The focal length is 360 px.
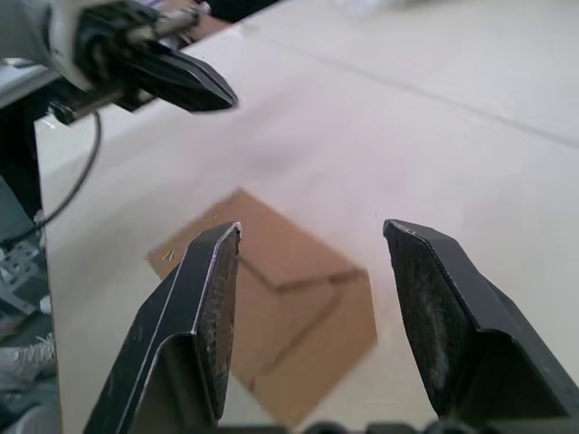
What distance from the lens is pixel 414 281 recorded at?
3.18 inches

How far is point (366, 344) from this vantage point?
0.593 feet

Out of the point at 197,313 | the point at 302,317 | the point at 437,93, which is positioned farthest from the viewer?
the point at 437,93

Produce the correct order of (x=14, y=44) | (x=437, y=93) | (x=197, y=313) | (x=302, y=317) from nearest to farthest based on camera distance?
(x=197, y=313), (x=302, y=317), (x=14, y=44), (x=437, y=93)

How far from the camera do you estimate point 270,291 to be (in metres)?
0.149

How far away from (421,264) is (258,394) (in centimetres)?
8.6

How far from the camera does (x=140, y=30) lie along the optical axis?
0.202 m

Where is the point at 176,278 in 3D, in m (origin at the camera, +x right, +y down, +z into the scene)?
(-0.022, 0.013, 0.070)

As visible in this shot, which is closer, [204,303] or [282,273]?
[204,303]

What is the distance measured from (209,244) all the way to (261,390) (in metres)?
0.078

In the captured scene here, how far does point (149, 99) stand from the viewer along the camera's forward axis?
227 mm

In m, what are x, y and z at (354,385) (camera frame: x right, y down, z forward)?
(0.032, 0.085, 0.173)

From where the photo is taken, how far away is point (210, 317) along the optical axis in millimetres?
67

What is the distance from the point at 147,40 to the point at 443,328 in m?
0.219

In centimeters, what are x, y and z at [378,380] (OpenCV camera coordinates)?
(4.3, 8.2, 17.1)

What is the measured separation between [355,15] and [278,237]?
1.512ft

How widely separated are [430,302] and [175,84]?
0.185m

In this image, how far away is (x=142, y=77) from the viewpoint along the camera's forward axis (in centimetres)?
20.8

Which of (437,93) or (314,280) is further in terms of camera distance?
(437,93)

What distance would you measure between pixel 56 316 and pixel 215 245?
10.65 inches

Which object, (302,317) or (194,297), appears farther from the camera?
(302,317)

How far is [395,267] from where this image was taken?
0.096m

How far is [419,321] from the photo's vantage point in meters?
0.078
